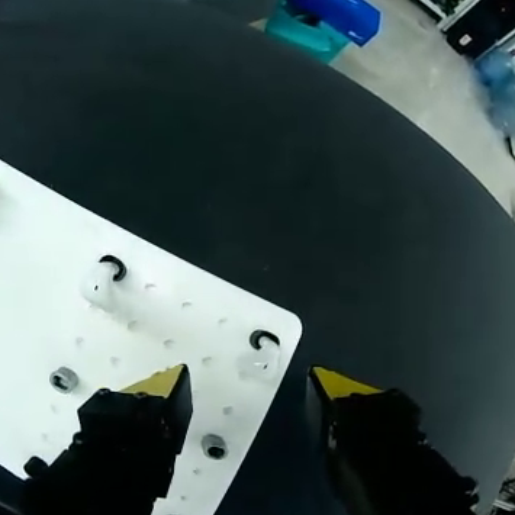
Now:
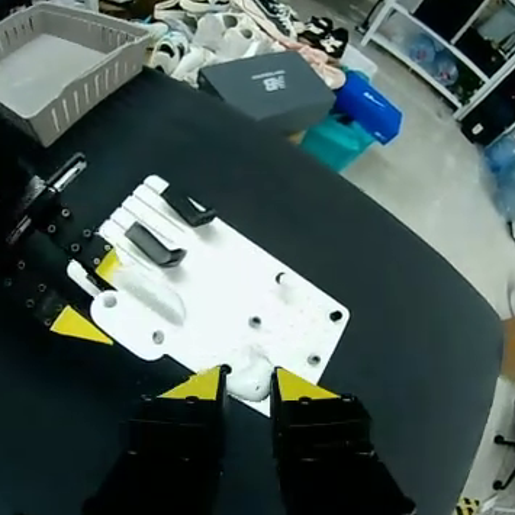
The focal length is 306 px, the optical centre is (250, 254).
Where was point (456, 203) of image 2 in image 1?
[449, 117]
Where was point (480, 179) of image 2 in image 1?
[472, 92]
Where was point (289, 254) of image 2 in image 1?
[149, 204]
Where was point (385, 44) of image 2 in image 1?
out of view
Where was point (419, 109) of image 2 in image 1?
[399, 18]
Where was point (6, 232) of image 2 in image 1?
moved
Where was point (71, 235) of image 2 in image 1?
moved
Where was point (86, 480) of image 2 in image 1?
out of view
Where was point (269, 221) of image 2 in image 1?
[106, 139]
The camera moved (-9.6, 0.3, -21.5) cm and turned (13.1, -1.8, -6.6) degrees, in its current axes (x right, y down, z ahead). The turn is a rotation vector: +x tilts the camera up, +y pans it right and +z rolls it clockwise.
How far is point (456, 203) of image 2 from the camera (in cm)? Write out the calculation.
Same point in image 1: (449, 117)
Lens distortion: too large to triangulate
Estimated depth ~ 174.9 cm
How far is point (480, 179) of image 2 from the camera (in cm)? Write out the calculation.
Same point in image 1: (472, 92)
Lens distortion: too large to triangulate
Estimated depth ~ 201.0 cm
